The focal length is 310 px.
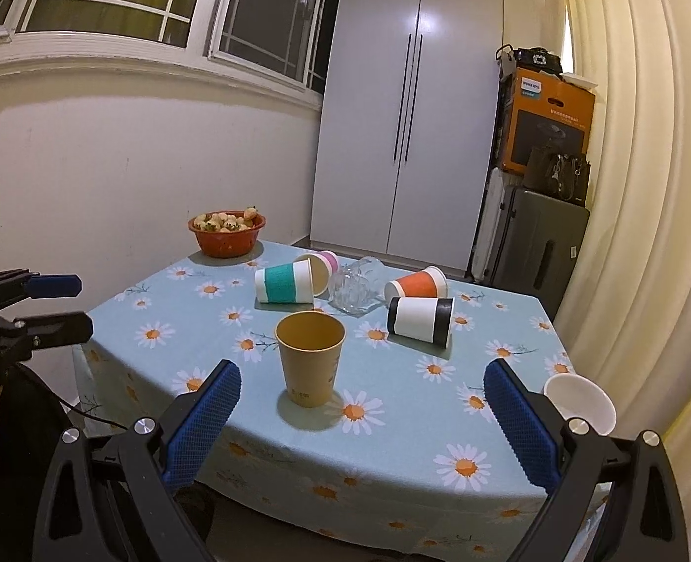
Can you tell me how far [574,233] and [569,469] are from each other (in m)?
1.358

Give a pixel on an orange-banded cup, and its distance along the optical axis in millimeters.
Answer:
[417,284], 492 millimeters

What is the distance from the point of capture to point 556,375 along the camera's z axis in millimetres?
266

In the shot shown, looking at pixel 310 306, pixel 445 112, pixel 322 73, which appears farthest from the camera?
pixel 322 73

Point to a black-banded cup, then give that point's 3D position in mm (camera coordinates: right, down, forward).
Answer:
(421,321), at (105, 56, 409)

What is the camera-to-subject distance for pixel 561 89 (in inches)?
37.10

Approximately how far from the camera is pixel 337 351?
28.3 cm

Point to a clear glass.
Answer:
(357, 288)

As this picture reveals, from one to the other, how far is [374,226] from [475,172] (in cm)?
69.3

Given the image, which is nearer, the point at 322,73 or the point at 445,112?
the point at 445,112

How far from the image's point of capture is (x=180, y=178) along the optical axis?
84.3 cm

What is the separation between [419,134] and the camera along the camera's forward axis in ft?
5.023

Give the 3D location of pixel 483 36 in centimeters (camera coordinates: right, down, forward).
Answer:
(76.2, -139.2, 116.4)

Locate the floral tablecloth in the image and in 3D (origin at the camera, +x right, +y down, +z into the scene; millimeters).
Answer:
(413, 426), at (71, 155, 292)

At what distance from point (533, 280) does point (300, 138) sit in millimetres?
1412

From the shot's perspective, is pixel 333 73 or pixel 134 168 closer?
pixel 134 168

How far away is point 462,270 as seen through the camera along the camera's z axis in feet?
5.793

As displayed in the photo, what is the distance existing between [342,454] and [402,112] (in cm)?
171.0

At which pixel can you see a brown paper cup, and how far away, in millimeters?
[310, 356], 268 millimeters

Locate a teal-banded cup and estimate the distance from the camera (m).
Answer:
(284, 284), 0.469 m

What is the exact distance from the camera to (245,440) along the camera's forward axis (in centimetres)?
27.0

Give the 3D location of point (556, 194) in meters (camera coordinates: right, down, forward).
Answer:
(0.883, -0.364, 1.012)

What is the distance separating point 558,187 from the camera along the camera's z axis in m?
0.996
